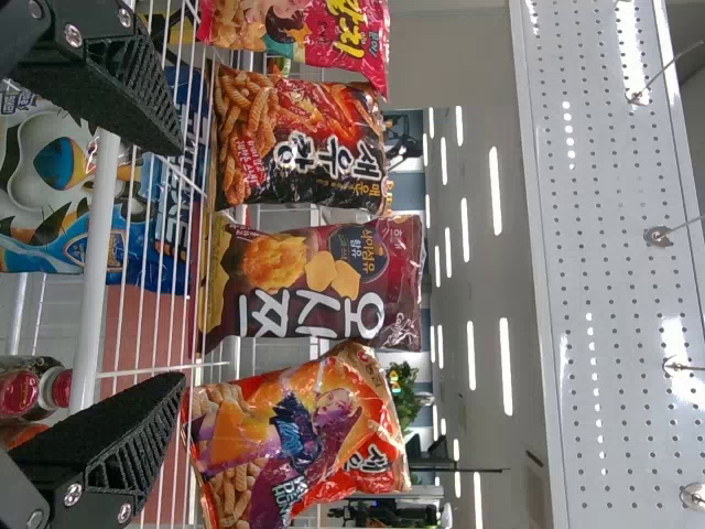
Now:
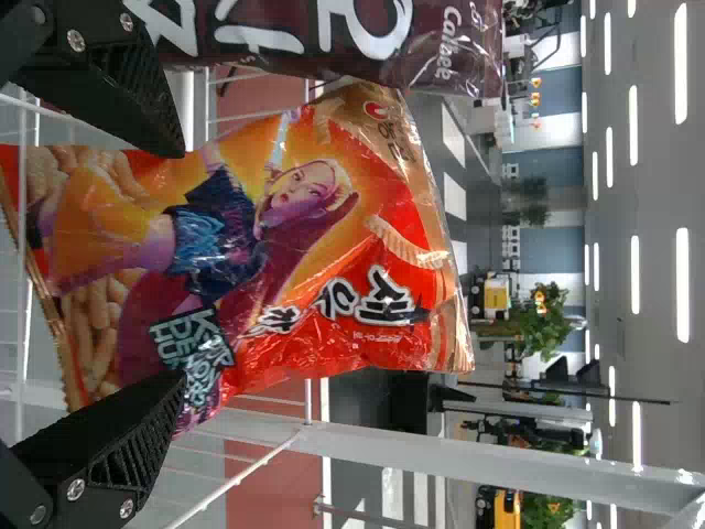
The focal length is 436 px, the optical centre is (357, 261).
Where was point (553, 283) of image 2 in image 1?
[405, 363]
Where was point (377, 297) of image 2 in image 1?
[371, 459]
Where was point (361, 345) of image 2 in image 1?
[361, 483]
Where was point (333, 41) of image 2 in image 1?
[351, 332]
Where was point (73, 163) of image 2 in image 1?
[220, 397]
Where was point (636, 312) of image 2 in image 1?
[473, 388]
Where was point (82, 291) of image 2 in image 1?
[230, 470]
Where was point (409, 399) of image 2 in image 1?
hidden
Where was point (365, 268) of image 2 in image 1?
[367, 445]
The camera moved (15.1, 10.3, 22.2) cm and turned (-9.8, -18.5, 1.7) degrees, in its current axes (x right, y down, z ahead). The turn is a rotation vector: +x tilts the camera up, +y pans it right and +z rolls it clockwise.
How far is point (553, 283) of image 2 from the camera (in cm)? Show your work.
Same point in image 1: (405, 363)
Lens distortion: small
Without the rotation = (405, 363) rotated by (9.8, 18.5, -1.7) degrees = (557, 288)
Disparity in y = 288 - 283 = 5 px, too small to triangulate
Depth by eye ≈ 601.8 cm
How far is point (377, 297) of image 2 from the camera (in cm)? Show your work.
Same point in image 1: (371, 459)
Lens distortion: small
Without the rotation = (371, 459) rotated by (9.8, 18.5, -1.7) degrees = (518, 381)
Disparity in x = 518 - 377 = 141 px
Pixels from centre = 518 - 357 = 161 px
Depth = (focal length * move right - pixels from centre * move ahead) / disparity = (436 * 15.1 - 161 * 22.2) / 141 = (6583.6 - 3574.2) / 141 = 3009.4 / 141 = 21.3 cm
